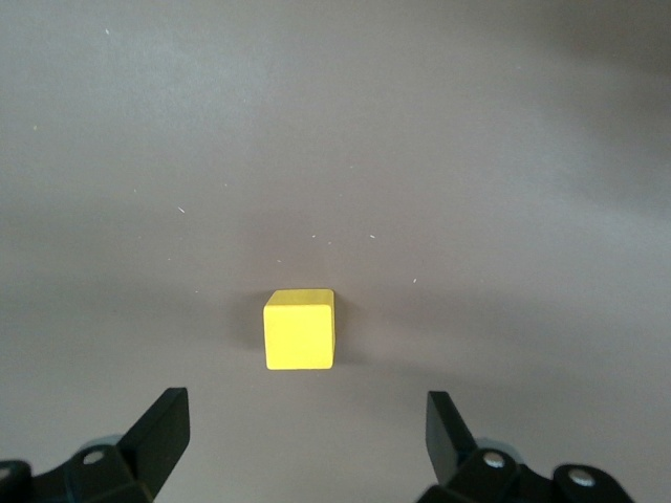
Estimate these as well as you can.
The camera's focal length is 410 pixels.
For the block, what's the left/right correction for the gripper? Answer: left 1.5 centimetres
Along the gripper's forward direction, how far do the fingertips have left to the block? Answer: 12.3 centimetres
